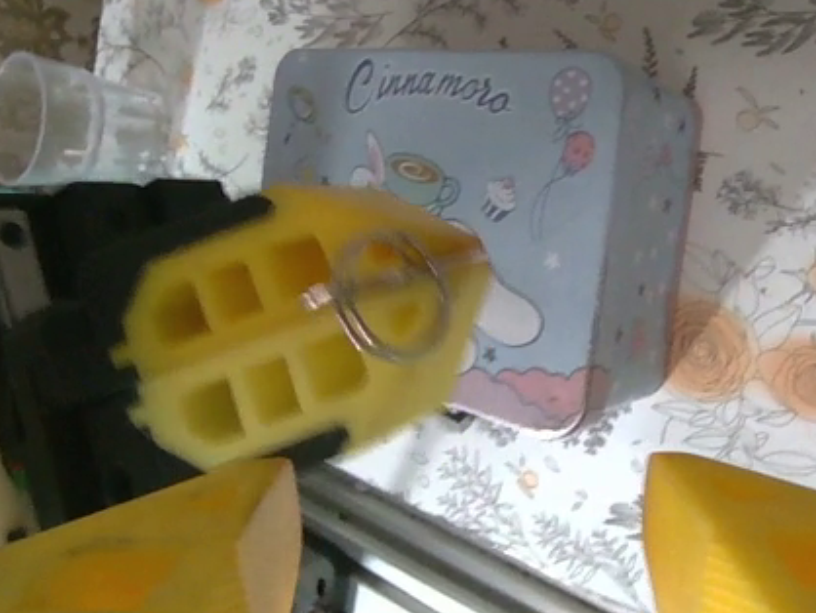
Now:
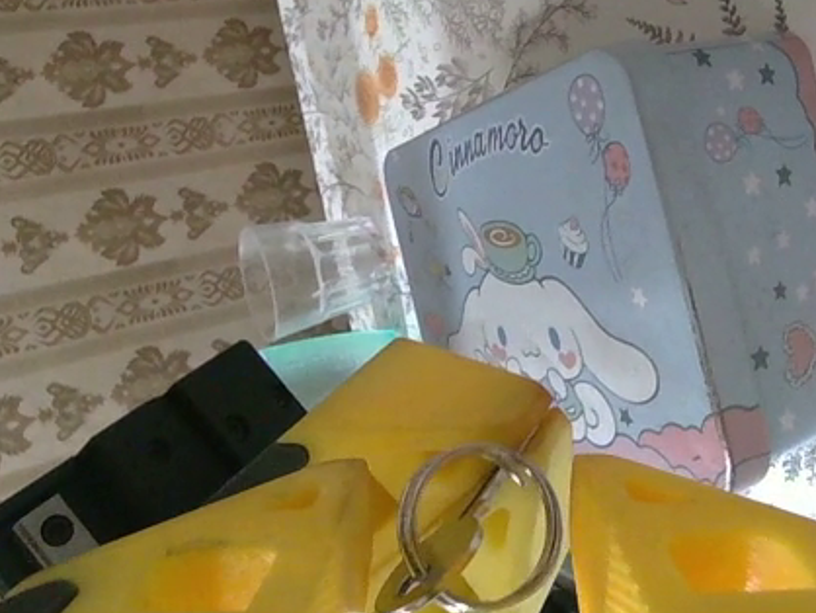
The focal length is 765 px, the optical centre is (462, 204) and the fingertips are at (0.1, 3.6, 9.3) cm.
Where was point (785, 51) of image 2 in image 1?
[693, 113]
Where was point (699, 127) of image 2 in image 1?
[643, 146]
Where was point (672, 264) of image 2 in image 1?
[599, 244]
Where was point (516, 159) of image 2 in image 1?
[466, 110]
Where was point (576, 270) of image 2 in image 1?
[492, 222]
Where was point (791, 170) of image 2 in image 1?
[671, 203]
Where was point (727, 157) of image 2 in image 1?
[648, 176]
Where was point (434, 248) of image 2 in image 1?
[315, 157]
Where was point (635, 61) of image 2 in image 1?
[629, 77]
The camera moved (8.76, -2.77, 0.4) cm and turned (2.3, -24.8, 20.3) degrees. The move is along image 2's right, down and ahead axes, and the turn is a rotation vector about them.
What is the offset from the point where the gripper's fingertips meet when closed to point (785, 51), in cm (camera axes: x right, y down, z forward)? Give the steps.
Same point in image 1: (693, 113)
Lens distortion: small
With the camera's turn undone = (693, 113) rotated by (-2.3, 24.8, -20.3) degrees = (1069, -37)
Disparity in x = 1069 − 785 = 284 px
Pixels from centre = 1069 − 462 = 607 px
Depth = (focal length × move right − pixels from centre × move ahead) / disparity = (765 × 8.76 − 607 × 0.4) / 284 = (6701.4 − 242.8) / 284 = 6458.6 / 284 = 22.7 cm
Right of the camera = (x − centre x) × depth / focal length = (785 − 462) × 22.7 / 765 = 9.6 cm
Down from the camera = (y − centre y) × depth / focal length = (51 − 204) × 22.7 / 765 = -4.5 cm
Offset = (right, down, depth) − fingertips = (9.6, -4.5, 22.7) − (0.1, 3.6, 9.3) = (9.5, -8.1, 13.4) cm
Would the fingertips close on that exact spot? no
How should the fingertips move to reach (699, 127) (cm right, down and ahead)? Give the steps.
Same point in image 1: (643, 146)
Lens distortion: small
With the camera's turn undone = (643, 146) rotated by (-2.3, 24.8, -20.3) degrees = (1015, 28)
Disparity in x = 1015 − 699 = 316 px
Pixels from centre = 1015 − 462 = 553 px
Depth = (focal length × move right − pixels from centre × move ahead) / disparity = (765 × 8.76 − 553 × 0.4) / 316 = (6701.4 − 221.2) / 316 = 6480.2 / 316 = 20.5 cm
Right of the camera = (x − centre x) × depth / focal length = (699 − 462) × 20.5 / 765 = 6.4 cm
Down from the camera = (y − centre y) × depth / focal length = (127 − 204) × 20.5 / 765 = -2.1 cm
Offset = (right, down, depth) − fingertips = (6.4, -2.1, 20.5) − (0.1, 3.6, 9.3) = (6.3, -5.7, 11.2) cm
Would the fingertips close on that exact spot? no
